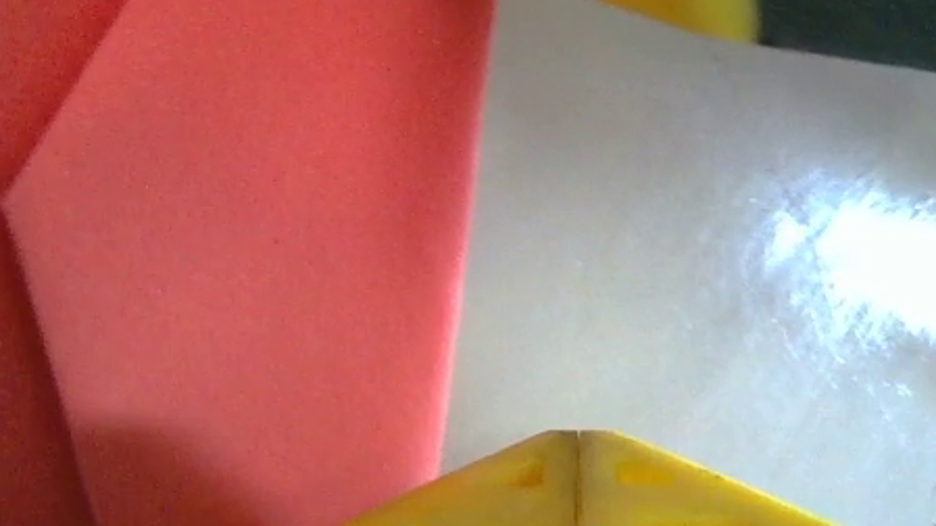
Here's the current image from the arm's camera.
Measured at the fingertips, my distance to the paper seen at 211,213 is 5 cm.
